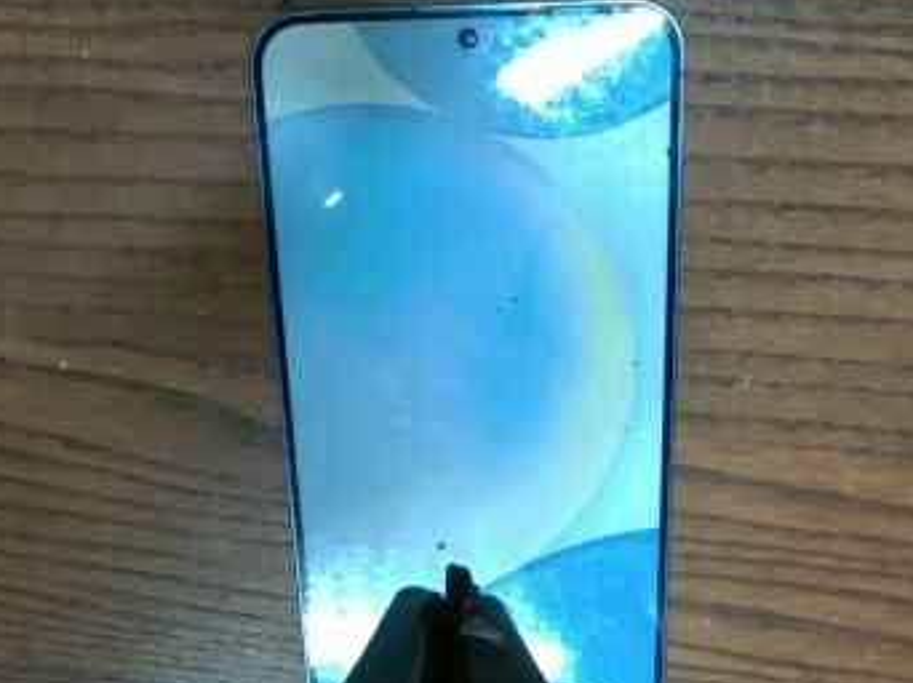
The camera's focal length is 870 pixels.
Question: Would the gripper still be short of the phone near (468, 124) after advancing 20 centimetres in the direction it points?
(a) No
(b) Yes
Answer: a

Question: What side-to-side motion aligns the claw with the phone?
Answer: 0.3 centimetres to the right.

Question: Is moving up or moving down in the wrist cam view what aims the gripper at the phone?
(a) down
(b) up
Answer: b

